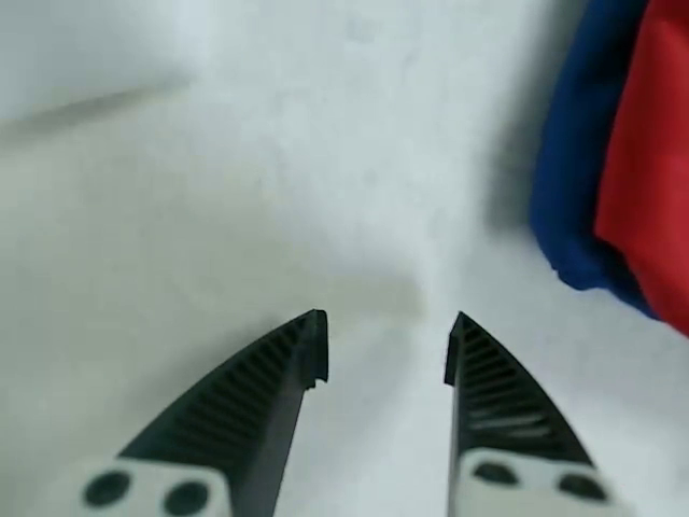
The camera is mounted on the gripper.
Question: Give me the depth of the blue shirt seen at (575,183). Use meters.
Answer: 0.121

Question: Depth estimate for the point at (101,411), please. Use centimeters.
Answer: 12.9

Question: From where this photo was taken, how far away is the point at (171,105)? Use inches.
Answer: 5.1

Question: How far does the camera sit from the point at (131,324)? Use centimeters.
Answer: 12.9

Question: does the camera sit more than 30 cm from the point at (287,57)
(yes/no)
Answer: No

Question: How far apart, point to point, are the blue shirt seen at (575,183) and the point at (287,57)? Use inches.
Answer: 3.2

